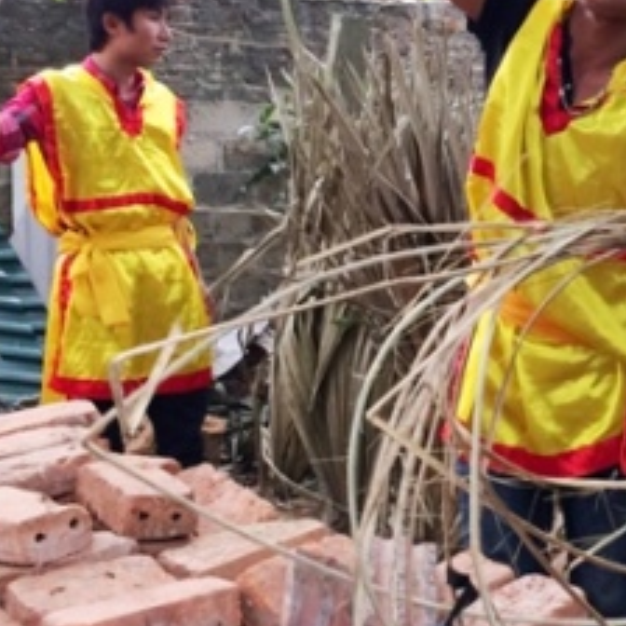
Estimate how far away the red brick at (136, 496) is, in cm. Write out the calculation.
Endpoints: (76, 493), (188, 493)
True span ~ 18.9 cm
Span in pixels = 188 - 76 = 112 px
Focal length ~ 1230 px
Distance = focal length * true span / span in pixels = 1230 * 18.9 / 112 = 207.6 cm
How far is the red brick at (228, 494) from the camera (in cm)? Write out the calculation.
Endpoints: (178, 474), (278, 515)
True span ~ 19.7 cm
Span in pixels = sqrt((278 - 178)**2 + (515 - 474)**2) = 108 px
Distance = focal length * true span / span in pixels = 1230 * 19.7 / 108 = 224.4 cm
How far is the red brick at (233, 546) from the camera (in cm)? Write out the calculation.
Endpoints: (157, 560), (326, 530)
True span ~ 27.4 cm
Span in pixels = sqrt((326 - 157)**2 + (560 - 530)**2) = 172 px
Distance = focal length * true span / span in pixels = 1230 * 27.4 / 172 = 195.9 cm
